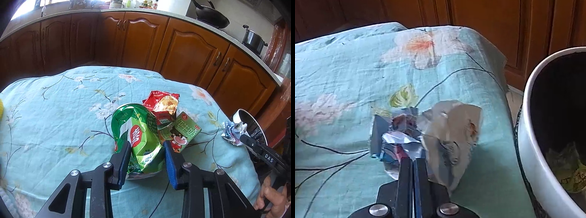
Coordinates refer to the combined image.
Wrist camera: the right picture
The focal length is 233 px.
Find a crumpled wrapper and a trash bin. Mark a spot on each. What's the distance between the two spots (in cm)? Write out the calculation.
Crumpled wrapper: at (426, 138), depth ≈ 12.1 cm
Trash bin: at (531, 131), depth ≈ 13.1 cm
Difference in the image plane ≈ 6.7 cm
Depth difference = 13.1 − 12.1 = 1.0 cm
Total distance = √(difference in the image plane² + depth difference²) = √(6.7² + 1.0²) = 6.8 cm
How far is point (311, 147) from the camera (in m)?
0.20
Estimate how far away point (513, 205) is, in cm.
12.1
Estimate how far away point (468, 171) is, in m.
0.14
